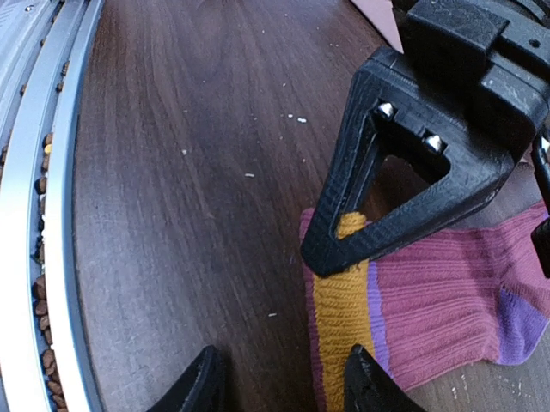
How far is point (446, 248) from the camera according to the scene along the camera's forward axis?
0.469ft

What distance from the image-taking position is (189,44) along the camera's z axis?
178mm

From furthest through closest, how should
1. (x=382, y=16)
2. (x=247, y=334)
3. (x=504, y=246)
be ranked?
(x=382, y=16) > (x=504, y=246) > (x=247, y=334)

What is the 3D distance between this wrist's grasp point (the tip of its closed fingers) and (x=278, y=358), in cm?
1.0

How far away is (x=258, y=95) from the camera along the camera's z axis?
166 mm

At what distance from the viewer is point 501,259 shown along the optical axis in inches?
5.80

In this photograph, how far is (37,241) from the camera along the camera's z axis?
0.317ft

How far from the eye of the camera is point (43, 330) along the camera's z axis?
8.2 centimetres

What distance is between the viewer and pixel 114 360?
0.279 ft

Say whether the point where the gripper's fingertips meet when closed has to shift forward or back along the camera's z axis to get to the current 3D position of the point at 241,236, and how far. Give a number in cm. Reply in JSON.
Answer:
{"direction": "forward", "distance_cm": 3.0}

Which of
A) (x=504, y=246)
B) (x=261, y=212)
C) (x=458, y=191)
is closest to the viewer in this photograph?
(x=458, y=191)

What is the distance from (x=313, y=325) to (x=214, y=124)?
0.109 m

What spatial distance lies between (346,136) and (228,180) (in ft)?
0.194

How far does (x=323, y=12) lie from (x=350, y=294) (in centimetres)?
28.1

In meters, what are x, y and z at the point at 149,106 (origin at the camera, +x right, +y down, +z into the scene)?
(-0.071, -0.053, 0.143)

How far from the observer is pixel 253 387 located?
9.4 centimetres

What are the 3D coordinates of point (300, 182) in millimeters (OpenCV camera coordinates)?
(10, -11, 143)

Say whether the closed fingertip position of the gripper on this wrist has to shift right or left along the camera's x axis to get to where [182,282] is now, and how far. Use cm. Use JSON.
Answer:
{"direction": "left", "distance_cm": 3.9}

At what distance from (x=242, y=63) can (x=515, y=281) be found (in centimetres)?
23.1

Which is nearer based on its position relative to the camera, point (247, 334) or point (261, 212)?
point (247, 334)

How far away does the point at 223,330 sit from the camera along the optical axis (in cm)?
10.2

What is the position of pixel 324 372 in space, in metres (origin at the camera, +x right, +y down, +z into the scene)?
(0.017, 0.064, 0.097)

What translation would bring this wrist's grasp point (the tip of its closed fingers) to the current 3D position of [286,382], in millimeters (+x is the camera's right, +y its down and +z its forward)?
(1, 14, 5)

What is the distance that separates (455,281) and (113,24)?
0.296 meters

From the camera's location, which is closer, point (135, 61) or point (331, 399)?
point (331, 399)

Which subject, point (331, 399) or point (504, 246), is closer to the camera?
point (331, 399)

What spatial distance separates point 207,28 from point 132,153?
130 millimetres
